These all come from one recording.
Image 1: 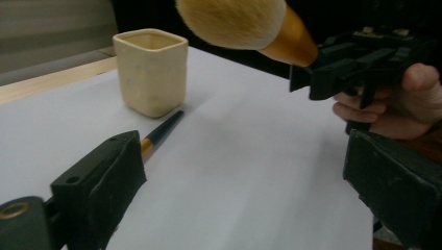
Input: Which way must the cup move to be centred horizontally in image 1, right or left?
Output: right
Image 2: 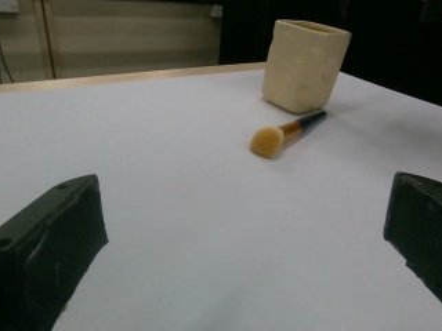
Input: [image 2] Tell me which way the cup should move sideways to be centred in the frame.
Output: left
